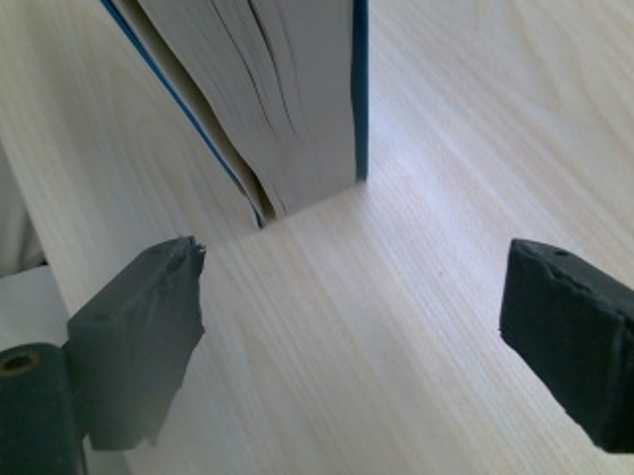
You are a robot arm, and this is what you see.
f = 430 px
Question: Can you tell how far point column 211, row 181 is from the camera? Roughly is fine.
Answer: That's 21 centimeters.

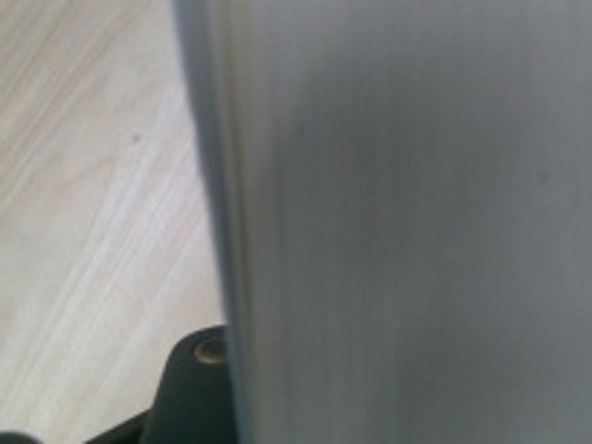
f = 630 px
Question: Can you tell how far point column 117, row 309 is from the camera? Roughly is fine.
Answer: That's 30 centimeters.

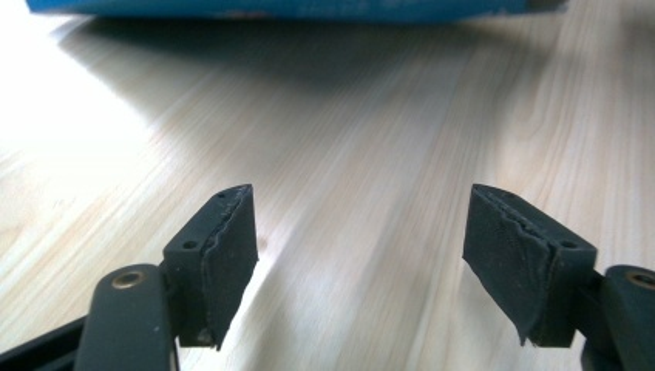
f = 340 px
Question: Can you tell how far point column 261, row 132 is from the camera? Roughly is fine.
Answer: That's 16 centimeters.

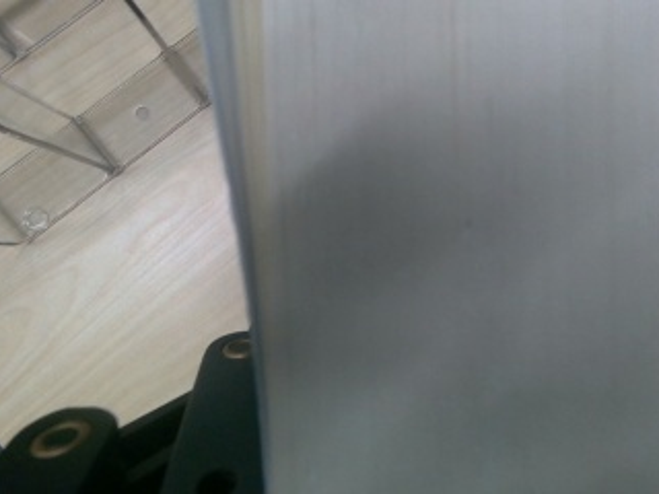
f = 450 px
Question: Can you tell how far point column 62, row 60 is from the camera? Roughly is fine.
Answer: That's 31 centimeters.

